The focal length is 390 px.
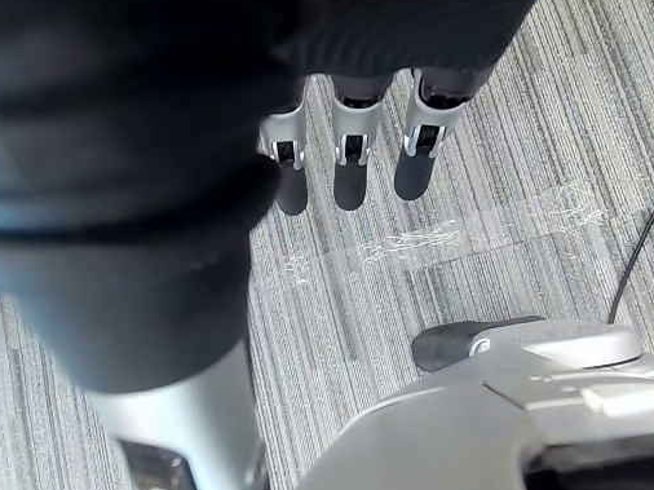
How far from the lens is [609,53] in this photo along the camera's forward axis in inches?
23.17

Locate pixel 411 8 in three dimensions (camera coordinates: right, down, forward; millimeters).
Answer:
(14, -40, 71)

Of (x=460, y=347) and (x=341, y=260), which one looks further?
(x=341, y=260)

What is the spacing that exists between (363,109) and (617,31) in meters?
0.614

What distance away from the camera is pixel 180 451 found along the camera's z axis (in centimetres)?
6.2

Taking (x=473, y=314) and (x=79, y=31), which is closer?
(x=79, y=31)

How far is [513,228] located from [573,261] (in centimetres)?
8.9

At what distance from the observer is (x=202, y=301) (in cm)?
5.2

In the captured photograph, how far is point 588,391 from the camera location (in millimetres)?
113

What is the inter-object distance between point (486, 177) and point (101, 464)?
2.901 ft

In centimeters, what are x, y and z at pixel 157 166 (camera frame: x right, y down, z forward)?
(-1.9, -0.9, 4.3)

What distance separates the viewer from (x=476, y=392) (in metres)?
0.123

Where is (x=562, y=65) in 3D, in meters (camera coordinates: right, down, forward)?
(0.333, -0.253, 0.601)

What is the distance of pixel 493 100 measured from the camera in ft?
2.032

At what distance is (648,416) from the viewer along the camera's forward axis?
0.094 meters

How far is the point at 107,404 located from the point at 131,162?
0.039 m

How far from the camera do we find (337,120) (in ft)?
0.596

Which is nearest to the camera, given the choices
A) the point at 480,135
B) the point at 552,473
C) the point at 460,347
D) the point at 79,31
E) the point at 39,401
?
the point at 79,31

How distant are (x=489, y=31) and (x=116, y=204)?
87mm

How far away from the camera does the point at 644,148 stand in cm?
56.4

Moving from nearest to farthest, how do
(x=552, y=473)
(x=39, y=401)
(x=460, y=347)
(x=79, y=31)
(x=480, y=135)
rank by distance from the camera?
1. (x=79, y=31)
2. (x=552, y=473)
3. (x=460, y=347)
4. (x=480, y=135)
5. (x=39, y=401)

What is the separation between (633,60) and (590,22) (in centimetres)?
8.0

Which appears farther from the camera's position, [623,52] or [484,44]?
[623,52]
